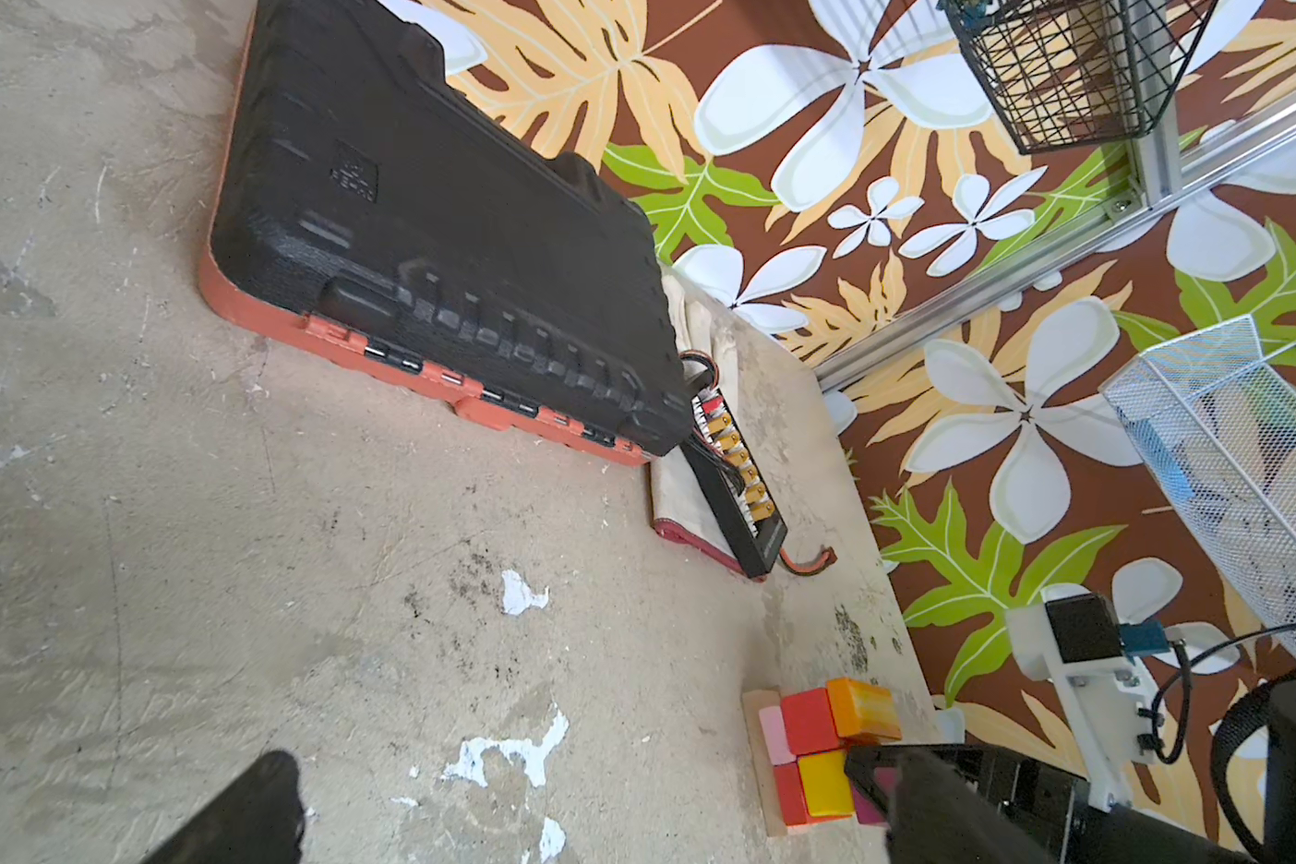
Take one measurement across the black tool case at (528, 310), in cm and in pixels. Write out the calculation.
Actual span: about 26.6 cm
Edges: (240, 92), (689, 432)
Span in pixels = sqrt((689 - 240)^2 + (432 - 92)^2) = 563 px
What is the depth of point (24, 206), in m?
0.21
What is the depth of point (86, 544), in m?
0.19
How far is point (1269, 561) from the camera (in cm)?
49.6
